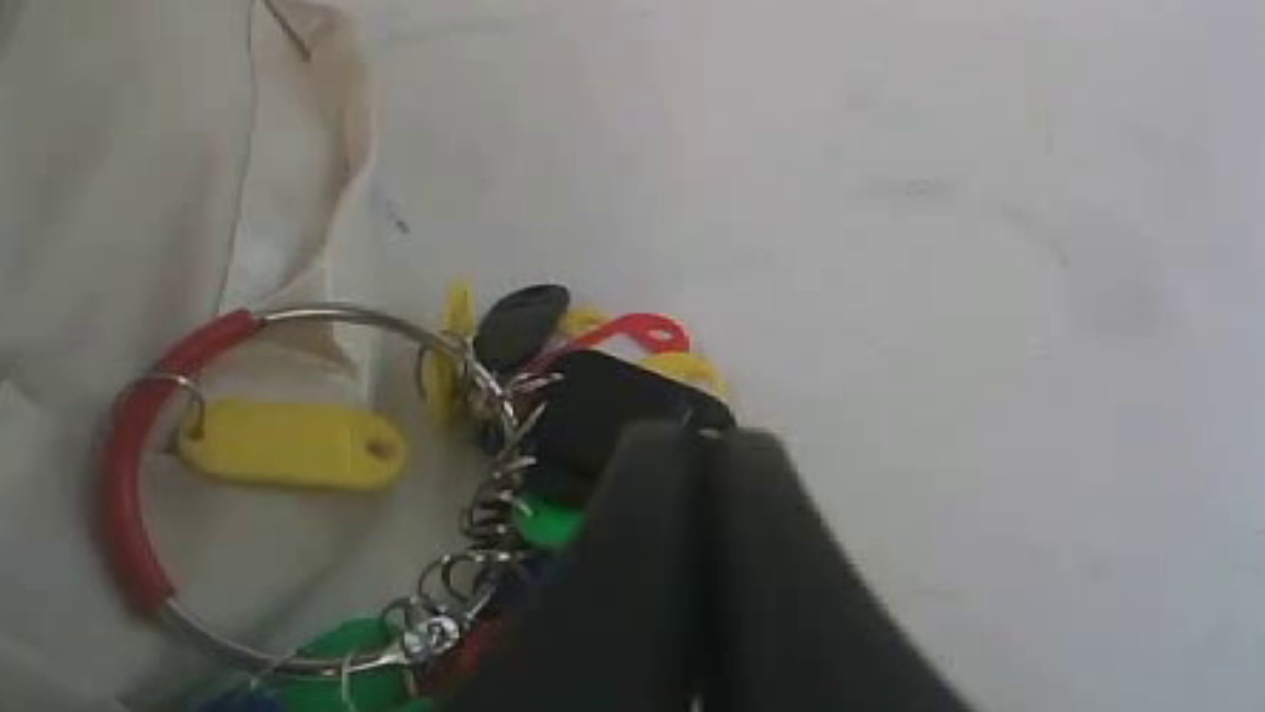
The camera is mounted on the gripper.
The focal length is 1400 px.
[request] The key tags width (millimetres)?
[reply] 19 millimetres
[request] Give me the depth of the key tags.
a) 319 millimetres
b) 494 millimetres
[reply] a
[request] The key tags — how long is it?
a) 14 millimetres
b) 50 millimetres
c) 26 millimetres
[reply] b
